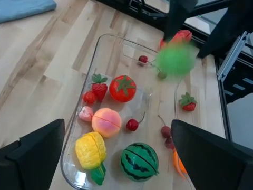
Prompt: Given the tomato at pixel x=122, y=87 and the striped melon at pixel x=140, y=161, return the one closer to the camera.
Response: striped melon

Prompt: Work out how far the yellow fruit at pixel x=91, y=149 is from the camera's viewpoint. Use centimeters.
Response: 25.9

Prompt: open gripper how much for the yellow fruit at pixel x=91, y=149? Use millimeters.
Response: 47

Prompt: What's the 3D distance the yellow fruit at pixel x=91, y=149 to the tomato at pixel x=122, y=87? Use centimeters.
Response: 13.4

